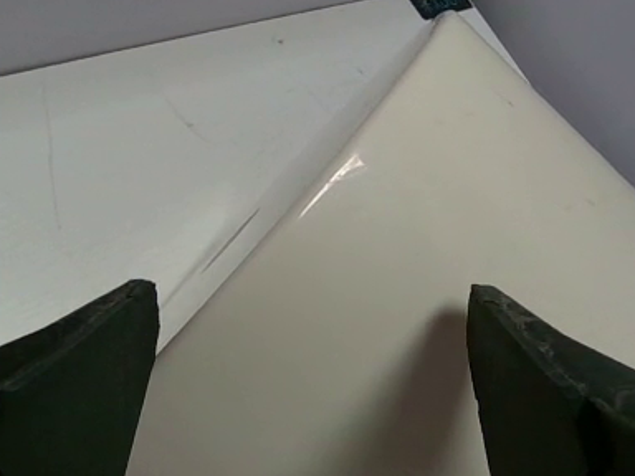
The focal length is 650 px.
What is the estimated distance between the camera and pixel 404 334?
5.87 inches

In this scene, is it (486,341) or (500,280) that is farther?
(500,280)

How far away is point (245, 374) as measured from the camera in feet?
0.479

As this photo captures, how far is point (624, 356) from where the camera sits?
169 millimetres

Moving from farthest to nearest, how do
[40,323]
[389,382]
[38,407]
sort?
[40,323]
[389,382]
[38,407]

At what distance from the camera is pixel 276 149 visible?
47.8 centimetres

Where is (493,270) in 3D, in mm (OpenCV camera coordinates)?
(44, 8, 159)

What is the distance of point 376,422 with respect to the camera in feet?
0.488

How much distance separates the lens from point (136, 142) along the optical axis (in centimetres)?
41.6

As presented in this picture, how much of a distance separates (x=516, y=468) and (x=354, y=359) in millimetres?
48

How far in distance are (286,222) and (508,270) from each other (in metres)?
0.057

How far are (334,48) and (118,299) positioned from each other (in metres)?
0.473

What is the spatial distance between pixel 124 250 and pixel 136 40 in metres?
0.156

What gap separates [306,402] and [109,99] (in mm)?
327

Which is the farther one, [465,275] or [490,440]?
[465,275]

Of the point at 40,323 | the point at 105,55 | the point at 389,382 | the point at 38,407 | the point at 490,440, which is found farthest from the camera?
the point at 105,55

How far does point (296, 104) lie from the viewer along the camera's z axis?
51.0 cm

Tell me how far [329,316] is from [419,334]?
0.022m

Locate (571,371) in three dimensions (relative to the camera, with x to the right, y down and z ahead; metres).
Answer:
(0.036, 0.019, 0.090)

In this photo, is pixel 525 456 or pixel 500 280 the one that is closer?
pixel 525 456

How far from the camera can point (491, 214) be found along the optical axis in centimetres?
16.6

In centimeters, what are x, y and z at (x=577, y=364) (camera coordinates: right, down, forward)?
(3.8, 1.8, 9.4)

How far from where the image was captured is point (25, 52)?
0.378 m
